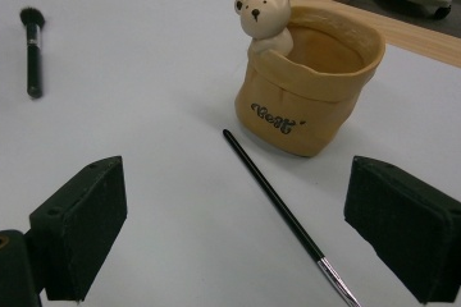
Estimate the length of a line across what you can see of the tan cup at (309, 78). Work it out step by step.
Actual size ≈ 6.3 cm
Edge pixels: (264, 52), (353, 104)
Size in pixels = √((353 - 264)² + (104 - 52)²) = 103 px
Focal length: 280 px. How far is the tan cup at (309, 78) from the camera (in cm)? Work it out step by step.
Depth = focal length · actual size / size in pixels = 280 · 6.3 / 103 = 17.1 cm
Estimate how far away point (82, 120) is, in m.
0.237
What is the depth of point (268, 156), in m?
0.209
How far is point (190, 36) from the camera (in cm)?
30.6
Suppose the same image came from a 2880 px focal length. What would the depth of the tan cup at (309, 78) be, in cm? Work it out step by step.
Depth = focal length · actual size / size in pixels = 2880 · 6.3 / 103 = 176.2 cm
